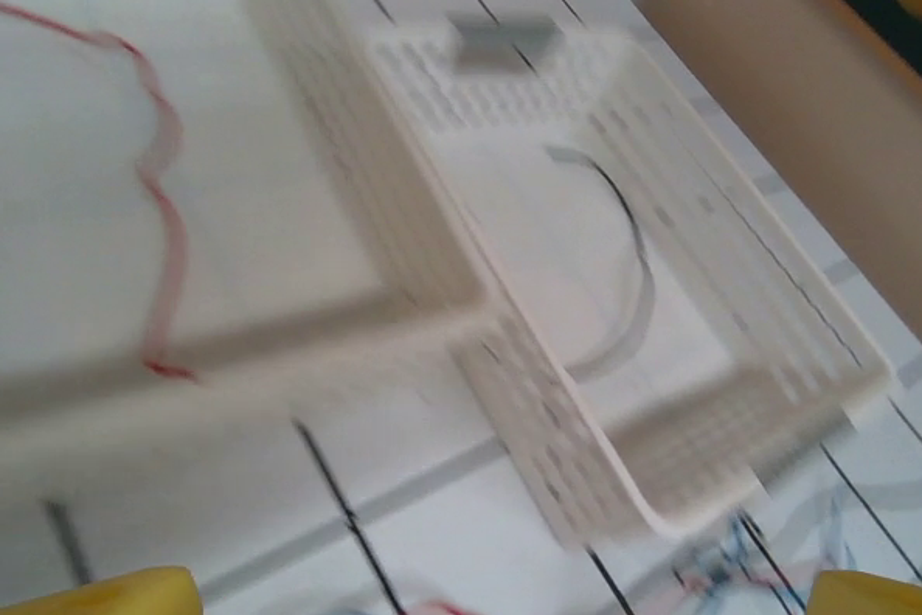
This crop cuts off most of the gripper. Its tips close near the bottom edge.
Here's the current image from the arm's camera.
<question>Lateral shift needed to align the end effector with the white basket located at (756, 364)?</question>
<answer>17.1 centimetres right</answer>
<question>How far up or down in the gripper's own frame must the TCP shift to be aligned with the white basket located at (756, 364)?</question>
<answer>10.1 centimetres down</answer>
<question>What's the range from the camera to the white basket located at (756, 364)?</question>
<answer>40.7 centimetres</answer>
